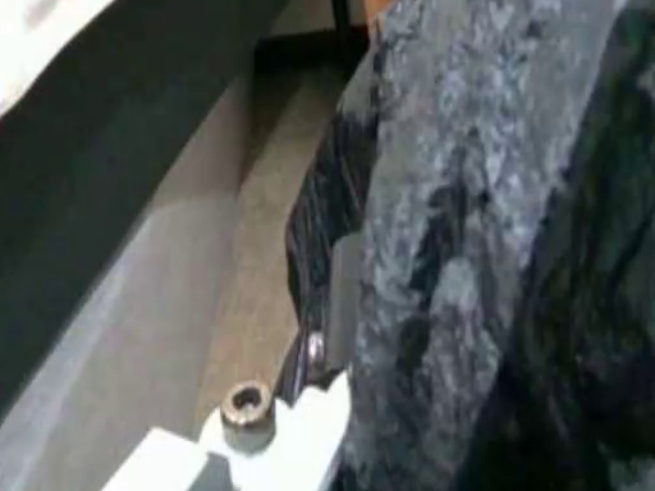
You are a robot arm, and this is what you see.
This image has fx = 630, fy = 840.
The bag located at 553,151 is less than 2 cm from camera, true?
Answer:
No
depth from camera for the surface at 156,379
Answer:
47.7 cm or so.
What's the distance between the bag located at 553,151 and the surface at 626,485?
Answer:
roughly 3.2 cm
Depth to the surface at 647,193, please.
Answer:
6.1 cm or so.
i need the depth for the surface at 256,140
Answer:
Approximately 92.6 cm.
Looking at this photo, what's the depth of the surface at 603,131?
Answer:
Somewhere near 5.8 cm.
